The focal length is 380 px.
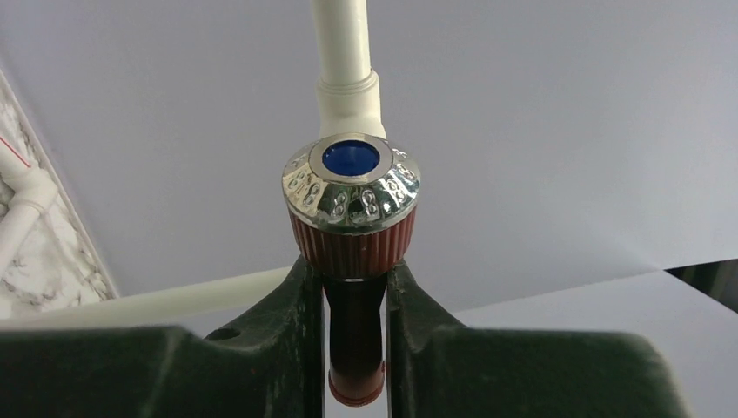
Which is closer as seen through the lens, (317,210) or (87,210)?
(317,210)

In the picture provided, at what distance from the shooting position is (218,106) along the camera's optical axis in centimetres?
48.2

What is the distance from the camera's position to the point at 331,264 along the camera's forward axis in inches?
4.26

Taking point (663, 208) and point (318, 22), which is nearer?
point (318, 22)

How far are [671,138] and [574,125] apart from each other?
0.17m

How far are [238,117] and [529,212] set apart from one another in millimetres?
459

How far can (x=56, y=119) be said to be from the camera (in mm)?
464

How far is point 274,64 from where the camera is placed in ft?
1.54

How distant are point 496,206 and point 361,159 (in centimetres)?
52.6

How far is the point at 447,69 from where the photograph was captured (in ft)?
1.63

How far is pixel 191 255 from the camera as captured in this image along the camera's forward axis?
56.4cm

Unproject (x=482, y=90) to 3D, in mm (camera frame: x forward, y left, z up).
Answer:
(513, -152, 165)

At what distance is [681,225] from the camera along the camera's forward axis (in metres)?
0.65

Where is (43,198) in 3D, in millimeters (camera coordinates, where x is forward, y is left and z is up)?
(419, 369, 14)

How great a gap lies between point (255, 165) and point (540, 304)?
1.732 ft

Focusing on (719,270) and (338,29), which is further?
(719,270)

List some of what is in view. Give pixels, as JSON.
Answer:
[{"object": "water faucet", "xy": [352, 209]}]

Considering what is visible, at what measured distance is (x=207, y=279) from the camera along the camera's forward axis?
0.58 m
